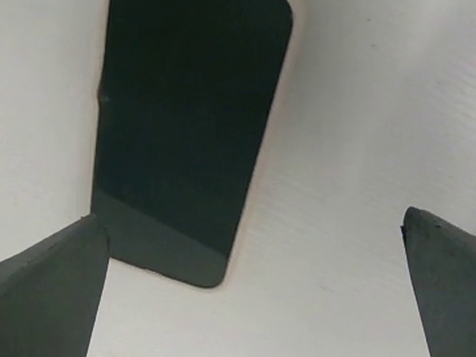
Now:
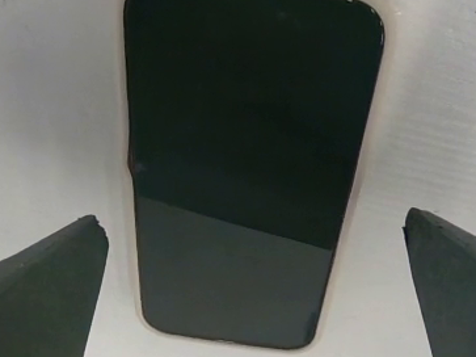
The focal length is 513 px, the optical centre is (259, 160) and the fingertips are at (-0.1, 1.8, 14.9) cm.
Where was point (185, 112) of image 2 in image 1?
[145, 59]
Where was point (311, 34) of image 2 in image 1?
[242, 14]
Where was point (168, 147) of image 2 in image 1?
[129, 86]
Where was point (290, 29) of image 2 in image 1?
[228, 7]
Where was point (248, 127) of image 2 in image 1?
[189, 80]
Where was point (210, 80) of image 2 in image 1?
[166, 37]
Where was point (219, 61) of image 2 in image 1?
[175, 23]
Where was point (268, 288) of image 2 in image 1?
[191, 223]
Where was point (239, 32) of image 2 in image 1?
[192, 3]
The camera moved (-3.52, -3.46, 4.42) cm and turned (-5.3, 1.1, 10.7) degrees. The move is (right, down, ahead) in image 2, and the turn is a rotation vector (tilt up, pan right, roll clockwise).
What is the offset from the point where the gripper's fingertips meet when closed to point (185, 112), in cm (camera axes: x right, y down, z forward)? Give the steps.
In image 1: (145, 59)
Lens distortion: small
With the camera's turn undone = (145, 59) rotated by (5.3, -1.1, -10.7) degrees = (110, 33)
Disparity in y = 33 - 112 = -79 px
Pixels from centre = 33 - 160 = -127 px
Depth = (focal length * move down - pixels from centre * move ahead) / disparity = (513 * (-3.46) - (-127) * 4.42) / (-79) = (-1774.98 - (-561.34)) / (-79) = -1213.64 / (-79) = 15.4 cm
Right of the camera = (x - centre x) * depth / focal length = (185 - 259) * 15.4 / 513 = -2.2 cm
Down from the camera = (y - centre y) * depth / focal length = (112 - 160) * 15.4 / 513 = -1.4 cm
From the fingertips = (right, down, depth) - fingertips = (-2.2, -1.4, 15.4) - (-0.1, 1.8, 14.9) = (-2.1, -3.2, 0.5) cm
Between the fingers? no
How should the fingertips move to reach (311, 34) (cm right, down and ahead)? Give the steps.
In image 1: (242, 14)
Lens distortion: small
With the camera's turn undone = (242, 14) rotated by (5.3, -1.1, -10.7) degrees = (199, -32)
Disparity in x = 199 - 311 = -112 px
Pixels from centre = 199 - 259 = -60 px
Depth = (focal length * move right - pixels from centre * move ahead) / disparity = (513 * (-3.52) - (-60) * 4.42) / (-112) = (-1805.76 - (-265.2)) / (-112) = -1540.56 / (-112) = 13.8 cm
Right of the camera = (x - centre x) * depth / focal length = (311 - 259) * 13.8 / 513 = 1.4 cm
Down from the camera = (y - centre y) * depth / focal length = (34 - 160) * 13.8 / 513 = -3.4 cm
From the fingertips = (right, down, depth) - fingertips = (1.4, -3.4, 13.8) - (-0.1, 1.8, 14.9) = (1.5, -5.2, -1.1) cm
Between the fingers? no
